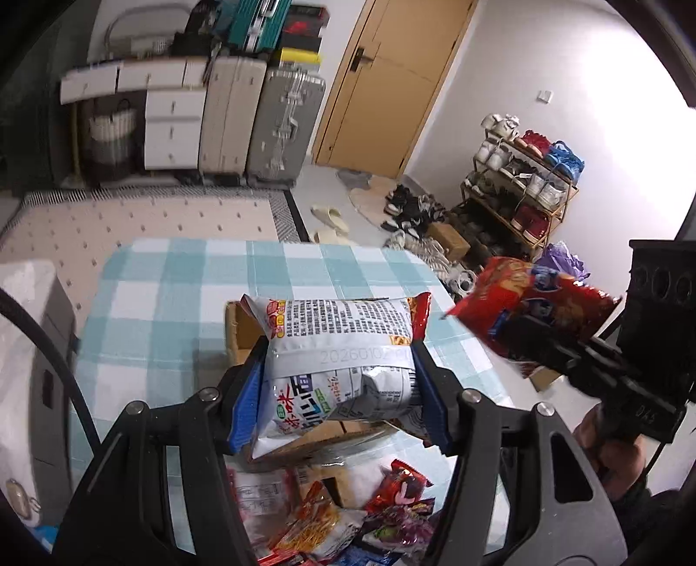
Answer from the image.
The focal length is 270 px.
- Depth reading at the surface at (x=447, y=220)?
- 5.7 feet.
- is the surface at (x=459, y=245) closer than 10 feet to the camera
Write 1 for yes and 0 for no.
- 1
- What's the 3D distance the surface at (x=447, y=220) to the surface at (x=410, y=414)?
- 6.1 feet.
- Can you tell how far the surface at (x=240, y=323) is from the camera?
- 1.0 feet.
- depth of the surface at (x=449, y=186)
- 6.7 feet.
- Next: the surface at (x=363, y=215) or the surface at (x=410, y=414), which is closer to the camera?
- The surface at (x=410, y=414).
